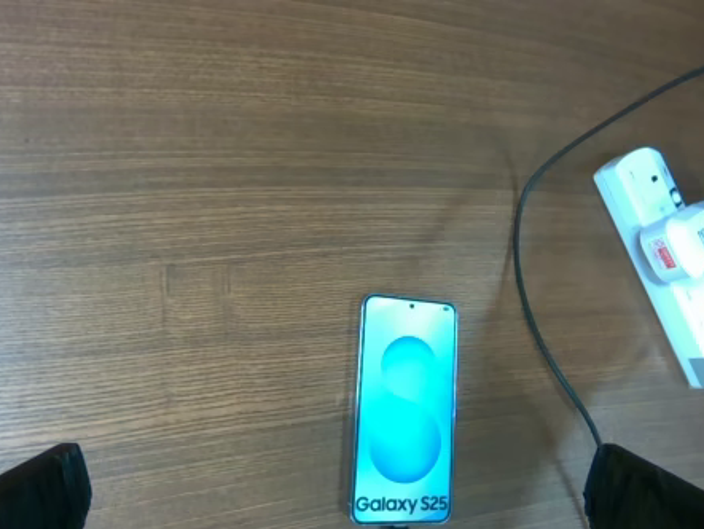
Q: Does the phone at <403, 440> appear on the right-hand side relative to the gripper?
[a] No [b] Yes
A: b
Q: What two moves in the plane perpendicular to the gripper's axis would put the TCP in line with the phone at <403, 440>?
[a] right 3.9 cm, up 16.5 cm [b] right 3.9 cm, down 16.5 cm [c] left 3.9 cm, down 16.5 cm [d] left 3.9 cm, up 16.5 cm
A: b
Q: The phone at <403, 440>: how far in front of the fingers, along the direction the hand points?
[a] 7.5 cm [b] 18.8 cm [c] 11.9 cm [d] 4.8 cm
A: b
